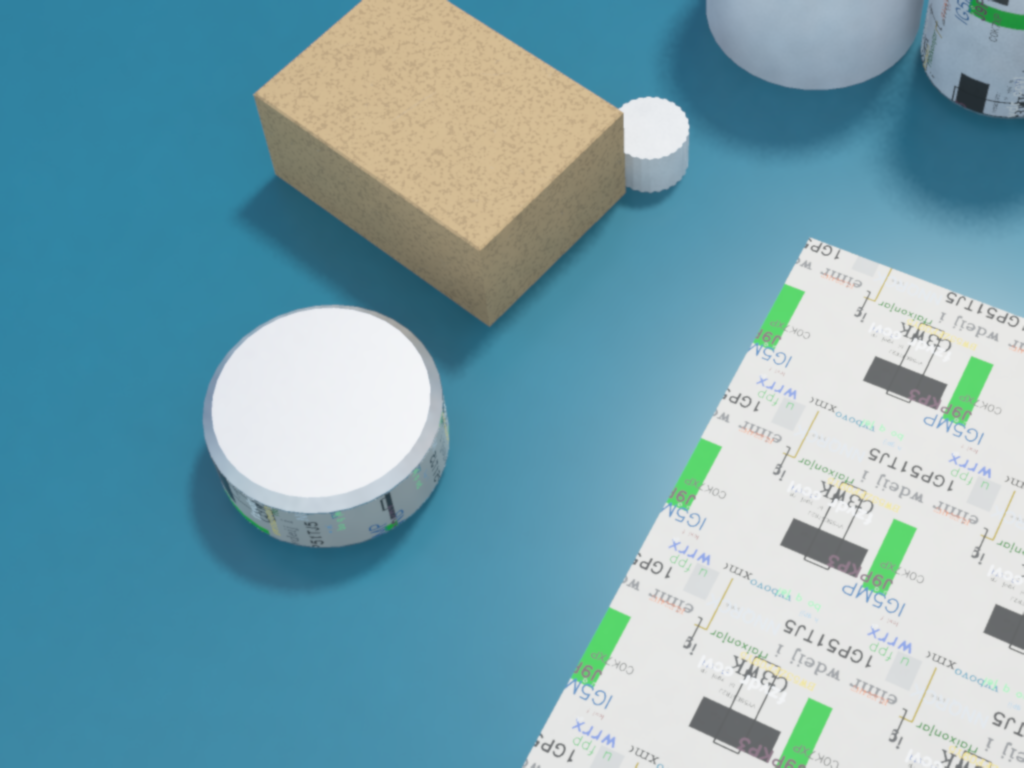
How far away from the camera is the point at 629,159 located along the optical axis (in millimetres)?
739

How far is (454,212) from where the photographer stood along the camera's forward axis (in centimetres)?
69.0

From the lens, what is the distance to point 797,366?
2.318 feet

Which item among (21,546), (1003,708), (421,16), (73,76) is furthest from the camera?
(73,76)

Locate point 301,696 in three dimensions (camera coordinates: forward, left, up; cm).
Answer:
(65.2, 7.2, -10.6)

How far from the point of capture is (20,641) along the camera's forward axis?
2.195 feet

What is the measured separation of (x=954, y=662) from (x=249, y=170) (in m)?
0.336

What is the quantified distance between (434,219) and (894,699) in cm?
23.2

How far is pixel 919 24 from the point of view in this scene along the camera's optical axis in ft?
2.572

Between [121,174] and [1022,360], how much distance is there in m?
0.360

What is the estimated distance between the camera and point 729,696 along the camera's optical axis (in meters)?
0.642

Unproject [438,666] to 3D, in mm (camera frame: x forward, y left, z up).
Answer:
(654, 25, -97)

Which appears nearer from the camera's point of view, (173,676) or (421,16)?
(173,676)

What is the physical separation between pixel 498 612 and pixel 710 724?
0.083 m

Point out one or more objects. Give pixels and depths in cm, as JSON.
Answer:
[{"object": "box", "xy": [445, 147], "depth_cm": 70.5}, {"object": "can", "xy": [327, 426], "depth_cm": 66.5}]

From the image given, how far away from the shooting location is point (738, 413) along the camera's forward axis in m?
0.698

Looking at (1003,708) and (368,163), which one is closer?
(1003,708)

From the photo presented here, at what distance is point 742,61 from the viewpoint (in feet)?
2.553
